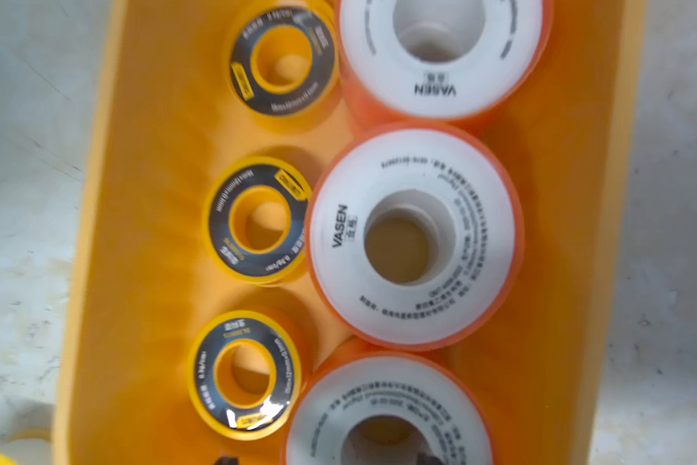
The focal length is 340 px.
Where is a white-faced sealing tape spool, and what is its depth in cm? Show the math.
Position in the image: (418, 173)
Endpoints: (338, 157), (493, 312)
Size in pixels = sqrt((493 - 338)^2 + (312 - 157)^2) = 219 px
Physical size ≈ 6.8 cm
Depth = focal length * physical size / size in pixels = 340 * 6.8 / 219 = 10.6 cm
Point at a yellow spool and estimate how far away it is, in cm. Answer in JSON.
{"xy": [243, 413], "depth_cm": 14.6}
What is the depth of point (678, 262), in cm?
14.8
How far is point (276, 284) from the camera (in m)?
0.160
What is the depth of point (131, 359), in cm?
12.9
